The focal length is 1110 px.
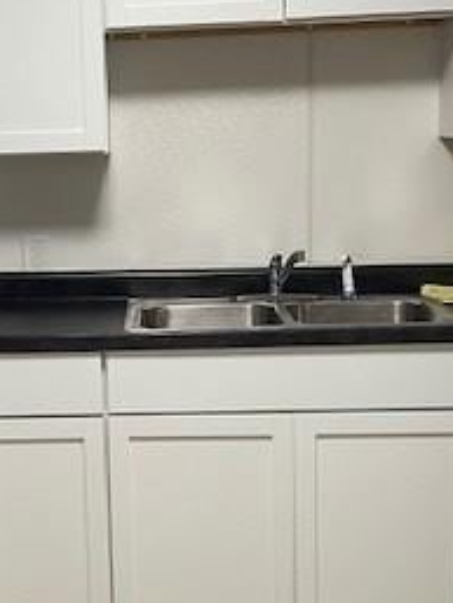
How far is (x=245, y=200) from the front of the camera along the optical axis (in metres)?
3.15

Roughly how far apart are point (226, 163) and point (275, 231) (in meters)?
0.24

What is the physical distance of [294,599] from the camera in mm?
2731

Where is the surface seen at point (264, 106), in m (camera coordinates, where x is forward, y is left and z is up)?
(3.12, -0.10, 0.54)

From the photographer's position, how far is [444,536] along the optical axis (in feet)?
8.94

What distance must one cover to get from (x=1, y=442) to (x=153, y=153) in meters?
0.96

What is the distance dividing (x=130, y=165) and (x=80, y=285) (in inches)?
14.4

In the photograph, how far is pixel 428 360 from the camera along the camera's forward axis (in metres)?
2.66

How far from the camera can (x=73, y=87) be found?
2.78 metres

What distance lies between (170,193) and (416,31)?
796 mm

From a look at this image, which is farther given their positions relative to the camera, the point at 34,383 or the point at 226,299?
the point at 226,299

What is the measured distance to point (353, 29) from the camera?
3.08m

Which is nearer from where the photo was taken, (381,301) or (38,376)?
(38,376)

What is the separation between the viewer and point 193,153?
3.12 metres

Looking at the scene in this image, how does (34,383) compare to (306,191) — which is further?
(306,191)

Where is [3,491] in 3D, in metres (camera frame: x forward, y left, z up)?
(2.65, 0.54, -0.46)

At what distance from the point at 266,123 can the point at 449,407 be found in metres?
0.96

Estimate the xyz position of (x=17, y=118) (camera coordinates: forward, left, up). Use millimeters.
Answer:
(2791, 531, 465)

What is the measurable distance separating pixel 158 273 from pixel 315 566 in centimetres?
93

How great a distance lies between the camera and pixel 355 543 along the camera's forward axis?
2.72m

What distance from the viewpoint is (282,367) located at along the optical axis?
264cm
